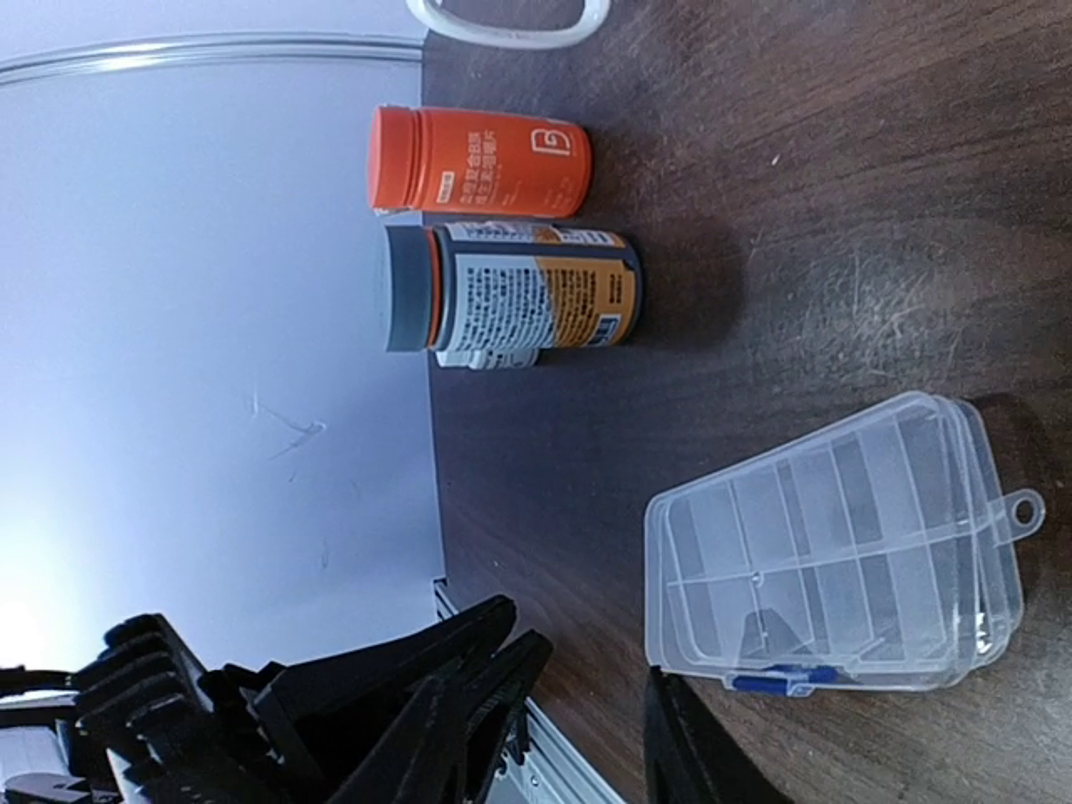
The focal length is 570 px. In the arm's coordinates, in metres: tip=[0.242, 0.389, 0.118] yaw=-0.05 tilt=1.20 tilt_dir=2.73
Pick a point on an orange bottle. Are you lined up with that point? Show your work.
Orange bottle: pixel (438, 159)
Going straight down, the gripper lands at: (900, 578)
Error right in the picture ≈ -0.166 m
Error up in the picture ≈ 0.151 m
Picture right, in the arm's axes = (cos(yaw), sin(yaw)) = (cos(-0.05), sin(-0.05)) = (0.999, -0.050)
Picture up, in the arm's axes = (-sin(yaw), cos(yaw)) = (0.050, 0.999)
Move = error right × picture right + error up × picture up = -0.166 × (0.999, -0.050) + 0.151 × (0.050, 0.999) = (-0.158, 0.159) m
Target = tip + move = (0.242, 0.389) + (-0.158, 0.159) = (0.084, 0.548) m
Distance to move = √((-0.158)² + 0.159²) = 0.224 m
Lined up (within 0.02 m)? 0.224 ≥ 0.02, so no
